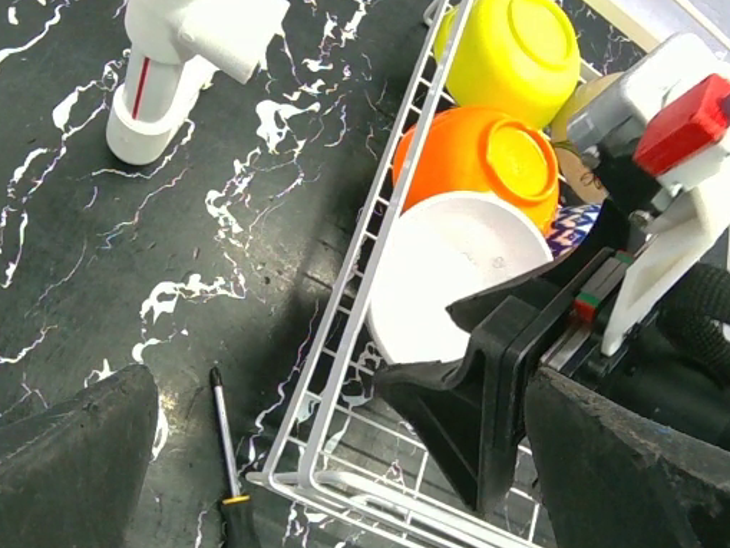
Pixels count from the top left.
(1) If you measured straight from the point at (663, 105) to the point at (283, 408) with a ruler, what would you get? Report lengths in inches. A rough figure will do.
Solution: Around 11 in.
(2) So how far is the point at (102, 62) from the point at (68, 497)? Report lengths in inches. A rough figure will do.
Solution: Around 14 in.
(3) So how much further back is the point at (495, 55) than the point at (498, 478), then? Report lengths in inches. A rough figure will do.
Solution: Around 8 in.
